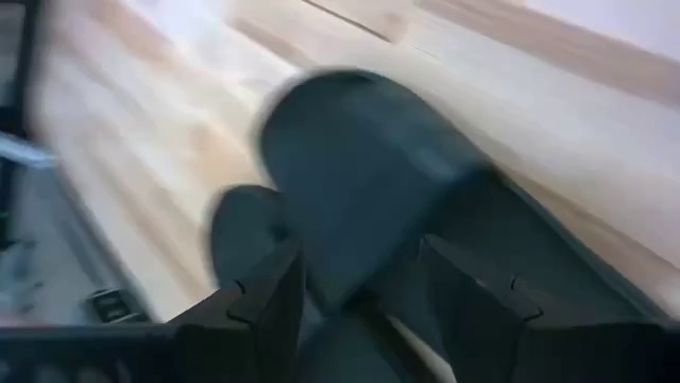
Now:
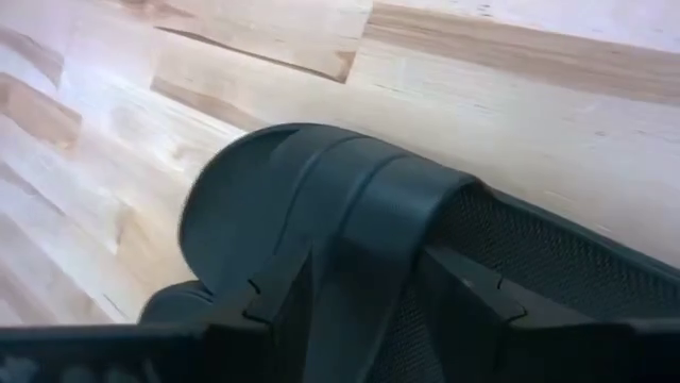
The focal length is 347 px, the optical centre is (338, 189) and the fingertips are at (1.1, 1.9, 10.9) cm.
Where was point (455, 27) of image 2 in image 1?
[494, 7]
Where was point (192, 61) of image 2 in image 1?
[270, 7]
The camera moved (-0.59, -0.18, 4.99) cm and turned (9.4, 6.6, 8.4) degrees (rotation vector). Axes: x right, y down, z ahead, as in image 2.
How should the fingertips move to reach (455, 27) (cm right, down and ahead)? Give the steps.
Same point in image 1: (494, 7)
Lens distortion: small
Corrected for the turn = (494, 7) rotated by (-9.4, -6.6, -8.4) degrees = (418, 64)
Parallax in x = 418 - 455 = -37 px
Pixels from centre = 418 - 338 = 80 px
Depth = (focal length * move right - pixels from centre * move ahead) / parallax = (347 * (-0.59) - 80 * 4.99) / (-37) = (-204.73 - 399.2) / (-37) = -603.93 / (-37) = 16.3 cm
Right of the camera = (x - centre x) * depth / focal length = (455 - 338) * 16.3 / 347 = 5.5 cm
Down from the camera = (y - centre y) * depth / focal length = (27 - 189) * 16.3 / 347 = -7.6 cm
Offset = (right, down, depth) - fingertips = (5.5, -7.6, 16.3) - (1.1, 1.9, 10.9) = (4.4, -9.5, 5.4) cm
Is that point where the fingertips would close? no
